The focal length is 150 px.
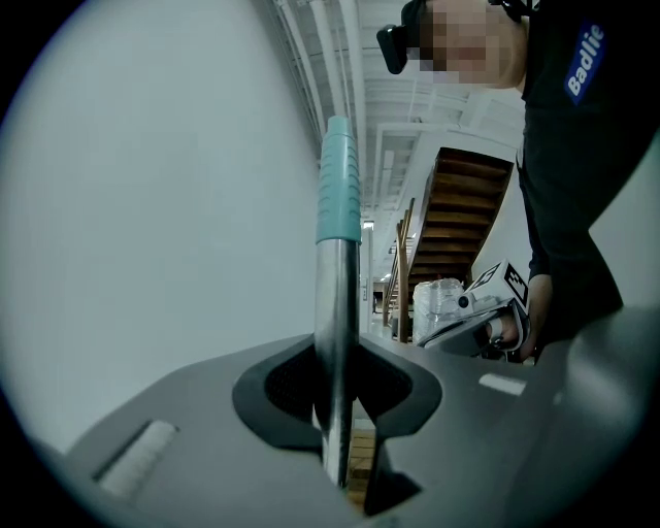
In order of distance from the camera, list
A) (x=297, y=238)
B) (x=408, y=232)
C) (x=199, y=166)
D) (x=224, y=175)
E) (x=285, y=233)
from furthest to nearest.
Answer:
1. (x=408, y=232)
2. (x=297, y=238)
3. (x=285, y=233)
4. (x=224, y=175)
5. (x=199, y=166)

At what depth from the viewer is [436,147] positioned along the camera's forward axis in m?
1.213

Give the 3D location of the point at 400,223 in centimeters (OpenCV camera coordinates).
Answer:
(134.5, -74.0, 285.6)

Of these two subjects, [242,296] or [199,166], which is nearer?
[199,166]

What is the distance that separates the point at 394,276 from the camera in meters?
3.498

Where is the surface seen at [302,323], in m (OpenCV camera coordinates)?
(-0.236, 0.503, 1.185)

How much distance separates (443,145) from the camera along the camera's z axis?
1159mm

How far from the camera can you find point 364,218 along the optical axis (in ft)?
9.336

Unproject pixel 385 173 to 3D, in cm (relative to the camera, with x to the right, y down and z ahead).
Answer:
(63.2, -104.0, 165.4)

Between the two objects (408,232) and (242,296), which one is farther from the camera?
(408,232)

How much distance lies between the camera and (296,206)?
1.050 metres

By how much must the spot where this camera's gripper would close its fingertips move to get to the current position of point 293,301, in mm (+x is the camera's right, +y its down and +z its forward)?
(-271, 224, 907)

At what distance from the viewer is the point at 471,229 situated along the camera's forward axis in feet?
6.308

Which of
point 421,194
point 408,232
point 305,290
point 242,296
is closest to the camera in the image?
point 242,296

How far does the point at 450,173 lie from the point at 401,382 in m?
2.310

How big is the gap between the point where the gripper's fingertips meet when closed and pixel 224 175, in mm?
601

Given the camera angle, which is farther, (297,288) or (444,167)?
(444,167)

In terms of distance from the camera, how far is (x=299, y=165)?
3.473ft

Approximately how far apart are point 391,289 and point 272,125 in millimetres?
3743

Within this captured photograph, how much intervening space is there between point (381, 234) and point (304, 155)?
2957 millimetres

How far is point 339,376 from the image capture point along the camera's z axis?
0.238 ft

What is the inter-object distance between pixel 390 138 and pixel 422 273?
2199mm

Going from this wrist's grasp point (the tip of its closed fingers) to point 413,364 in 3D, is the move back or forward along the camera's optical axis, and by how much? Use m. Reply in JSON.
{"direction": "back", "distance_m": 0.051}

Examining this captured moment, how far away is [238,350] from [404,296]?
265.9 centimetres

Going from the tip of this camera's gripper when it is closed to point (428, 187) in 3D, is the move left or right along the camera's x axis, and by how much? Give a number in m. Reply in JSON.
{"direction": "right", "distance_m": 1.213}

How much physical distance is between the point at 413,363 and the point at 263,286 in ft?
2.384

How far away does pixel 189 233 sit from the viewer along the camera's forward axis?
331 millimetres
